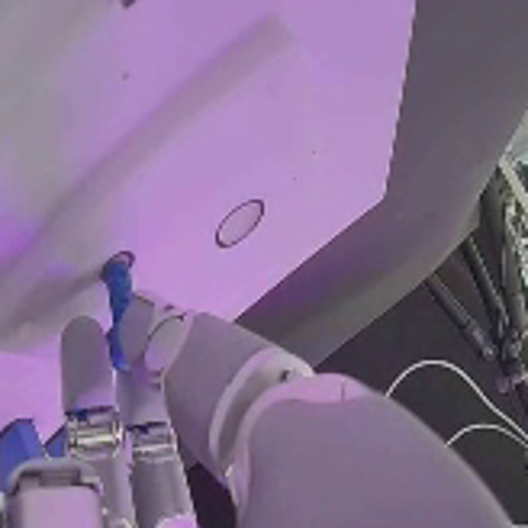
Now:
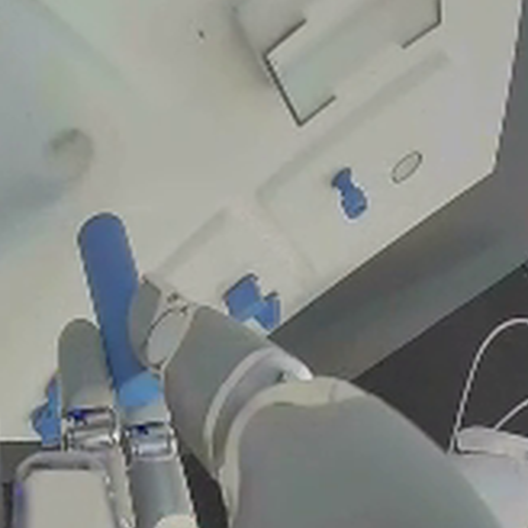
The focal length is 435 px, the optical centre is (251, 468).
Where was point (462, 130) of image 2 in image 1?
[332, 155]
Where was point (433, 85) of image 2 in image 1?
[267, 90]
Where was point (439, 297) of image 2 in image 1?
[327, 337]
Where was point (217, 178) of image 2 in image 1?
out of view
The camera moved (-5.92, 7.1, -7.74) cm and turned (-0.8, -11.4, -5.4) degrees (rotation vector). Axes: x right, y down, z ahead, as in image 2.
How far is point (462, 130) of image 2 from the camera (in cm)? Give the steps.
Same point in image 1: (332, 155)
Lens distortion: too large to triangulate
Estimated depth: about 22.6 cm
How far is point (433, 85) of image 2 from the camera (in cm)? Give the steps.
Same point in image 1: (267, 90)
Lens distortion: too large to triangulate
Estimated depth: about 17.9 cm
